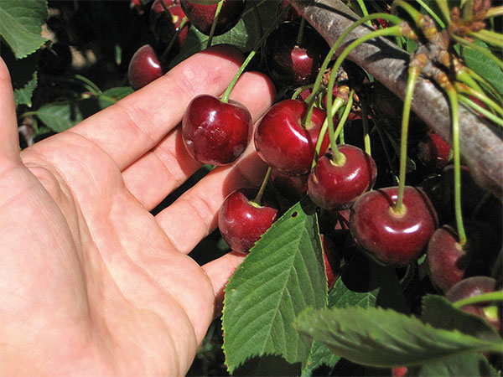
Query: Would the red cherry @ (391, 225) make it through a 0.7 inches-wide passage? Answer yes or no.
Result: no
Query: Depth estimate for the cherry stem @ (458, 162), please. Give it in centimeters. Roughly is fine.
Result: ~23 centimeters
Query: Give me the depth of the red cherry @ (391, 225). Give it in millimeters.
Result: ~251 millimeters
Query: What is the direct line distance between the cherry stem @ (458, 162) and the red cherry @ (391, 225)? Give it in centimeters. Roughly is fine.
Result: ~3 centimeters
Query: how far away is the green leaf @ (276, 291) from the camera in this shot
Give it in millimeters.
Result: ~292 millimeters
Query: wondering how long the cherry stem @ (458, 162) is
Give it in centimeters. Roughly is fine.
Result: ~5 centimeters
